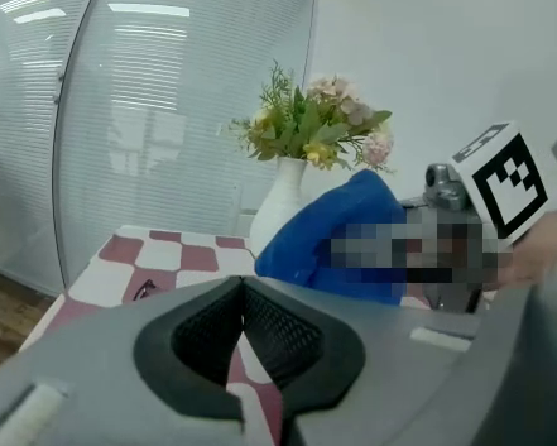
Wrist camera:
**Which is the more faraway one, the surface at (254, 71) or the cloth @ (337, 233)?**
the surface at (254, 71)

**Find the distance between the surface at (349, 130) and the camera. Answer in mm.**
around 257 mm

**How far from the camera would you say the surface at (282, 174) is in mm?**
around 323 mm

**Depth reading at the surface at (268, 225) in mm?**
around 334 mm

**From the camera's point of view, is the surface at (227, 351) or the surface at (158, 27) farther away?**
the surface at (158, 27)

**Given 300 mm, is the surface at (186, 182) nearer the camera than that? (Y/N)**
N

